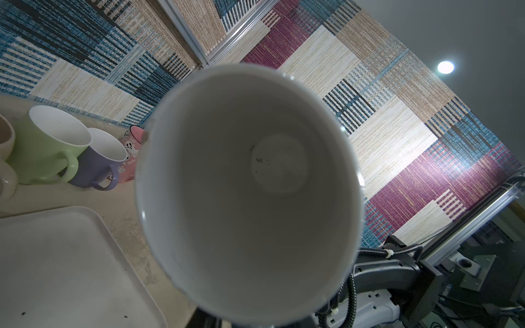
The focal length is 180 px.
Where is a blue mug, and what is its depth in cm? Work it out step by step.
Location: (101, 160)
Endpoints: (91, 186), (110, 135)
Apparent size = √((110 − 91)² + (186 − 135)²) = 54 px
True size ≈ 11.1 cm
Distance from the camera = focal length × true size ÷ apparent size = 180 × 11.1 ÷ 54 = 37.0 cm
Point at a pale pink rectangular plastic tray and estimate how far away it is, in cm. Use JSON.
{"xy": [70, 281], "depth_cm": 24.6}
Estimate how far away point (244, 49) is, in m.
0.737
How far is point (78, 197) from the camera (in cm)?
32.6
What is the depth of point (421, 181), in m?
0.621
